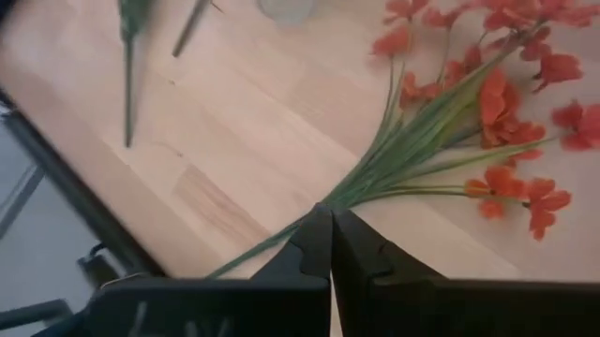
Seen from the camera, the spot at 361,282 lies at a depth of sixty-six millimetres.
Of the spot at 399,113 and the spot at 287,20, the more remote from the camera is the spot at 287,20.
Seen from the camera, the spot at 337,107 lies at a depth of two hundred forty-eight millimetres.
The camera is separated from the spot at 310,81 by two hundred fifty-eight millimetres.
